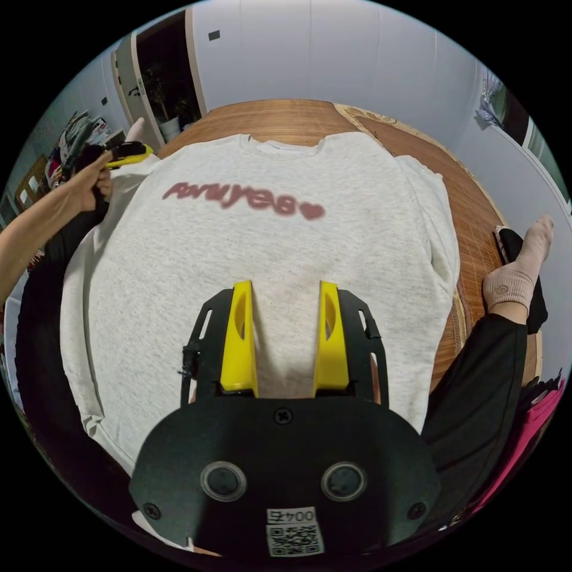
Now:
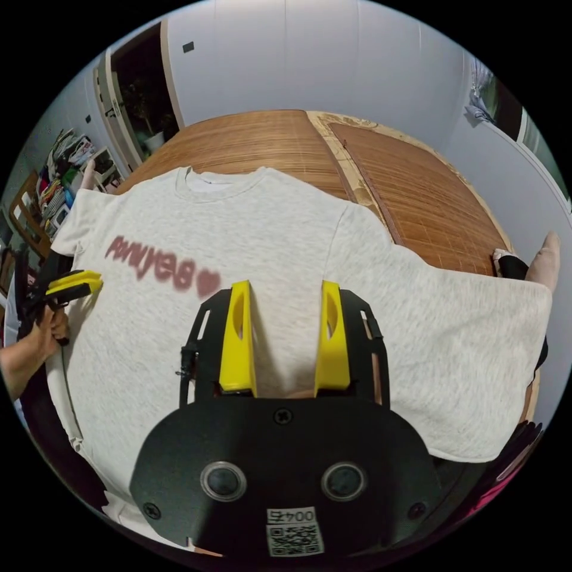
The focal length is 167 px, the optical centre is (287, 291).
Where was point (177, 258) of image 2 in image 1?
[273, 193]
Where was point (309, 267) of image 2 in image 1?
[386, 210]
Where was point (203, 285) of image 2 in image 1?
[309, 212]
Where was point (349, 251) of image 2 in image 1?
[408, 204]
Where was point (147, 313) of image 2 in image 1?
[248, 232]
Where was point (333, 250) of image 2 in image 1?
[398, 202]
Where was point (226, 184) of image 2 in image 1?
[296, 151]
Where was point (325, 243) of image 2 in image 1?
[391, 198]
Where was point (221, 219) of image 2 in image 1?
[307, 172]
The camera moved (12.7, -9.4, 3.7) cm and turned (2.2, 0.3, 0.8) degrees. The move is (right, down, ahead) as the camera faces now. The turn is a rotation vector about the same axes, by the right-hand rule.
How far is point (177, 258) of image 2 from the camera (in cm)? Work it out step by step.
Match in image 1: (273, 193)
Lens distortion: too large to triangulate
Depth ≈ 20.0 cm
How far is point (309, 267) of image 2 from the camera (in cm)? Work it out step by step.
Match in image 1: (386, 210)
Lens distortion: too large to triangulate
Depth ≈ 18.6 cm
